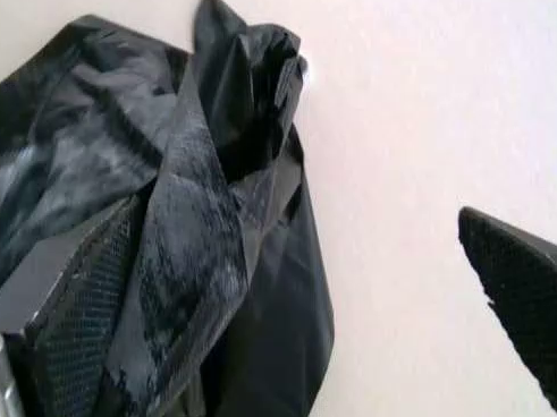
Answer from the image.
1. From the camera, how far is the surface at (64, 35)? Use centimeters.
29.3cm
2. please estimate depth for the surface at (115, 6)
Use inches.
13.2in
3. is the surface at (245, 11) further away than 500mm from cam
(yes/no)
No
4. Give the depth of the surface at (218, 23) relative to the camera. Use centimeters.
36.8cm
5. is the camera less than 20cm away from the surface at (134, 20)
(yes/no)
No
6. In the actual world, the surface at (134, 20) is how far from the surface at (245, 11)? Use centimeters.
11.2cm
